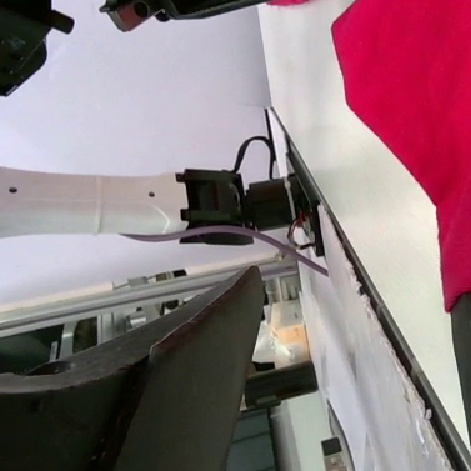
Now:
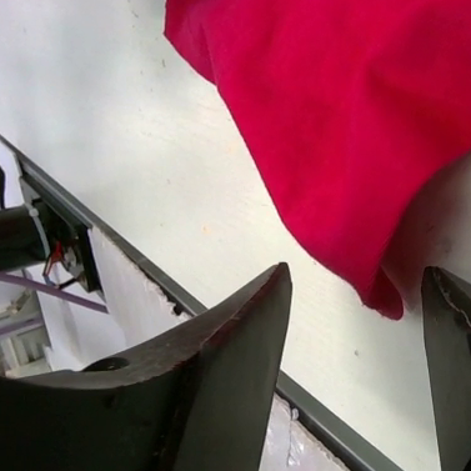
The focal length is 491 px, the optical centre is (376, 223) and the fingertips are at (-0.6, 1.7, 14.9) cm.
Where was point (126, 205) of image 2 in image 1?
[337, 191]
